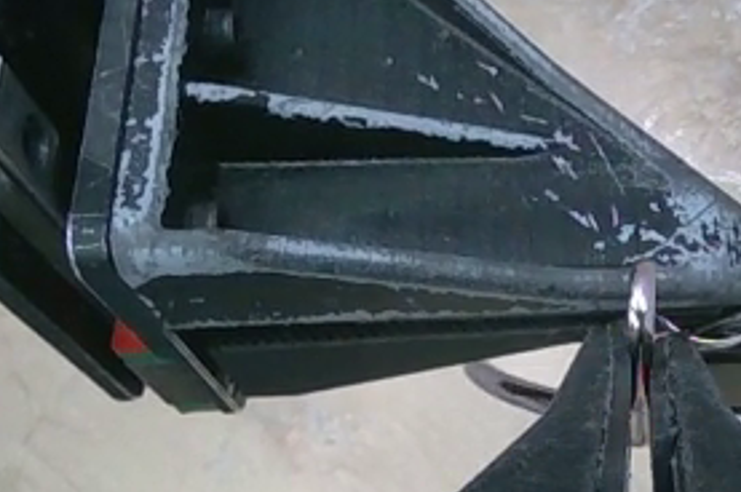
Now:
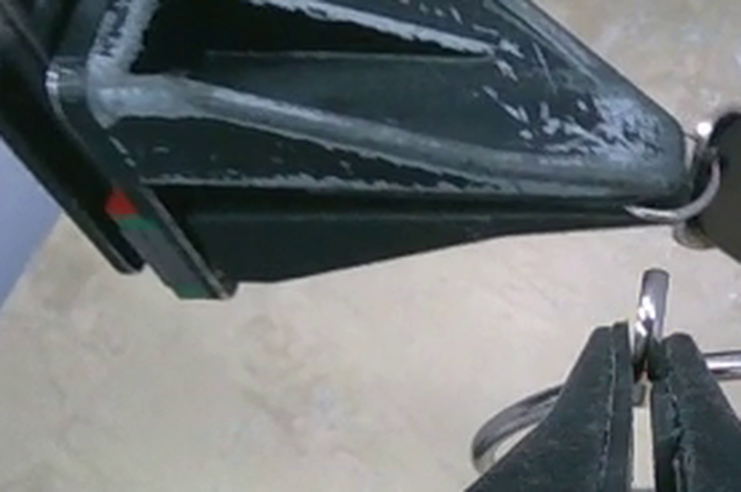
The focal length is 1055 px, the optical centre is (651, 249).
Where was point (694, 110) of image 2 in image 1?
out of view
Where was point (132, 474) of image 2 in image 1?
[107, 484]
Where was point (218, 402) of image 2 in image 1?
hidden
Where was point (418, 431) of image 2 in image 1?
[428, 451]
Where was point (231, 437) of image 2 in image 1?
[217, 447]
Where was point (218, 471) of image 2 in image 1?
[203, 486]
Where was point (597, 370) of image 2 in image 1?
on the gripper
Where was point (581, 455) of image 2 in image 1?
on the gripper
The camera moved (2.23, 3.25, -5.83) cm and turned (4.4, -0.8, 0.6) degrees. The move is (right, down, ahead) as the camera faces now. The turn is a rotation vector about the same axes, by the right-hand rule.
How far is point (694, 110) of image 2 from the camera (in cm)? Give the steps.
In image 1: out of view, so can't triangulate
Depth by eye ≈ 47.3 cm
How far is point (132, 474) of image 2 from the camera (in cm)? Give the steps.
In image 1: (107, 484)
Lens distortion: small
With the camera's turn undone = (107, 484) rotated by (-4.4, 0.8, -0.6) degrees = (118, 574)
Disparity in y = 574 - 474 = 100 px
Pixels from centre = 574 - 249 = 325 px
Depth = (focal length · move down - pixels from centre · move ahead) / disparity = (1055 · 3.25 - 325 · (-5.83)) / 100 = (3428.75 - (-1894.75)) / 100 = 5323.5 / 100 = 53.2 cm
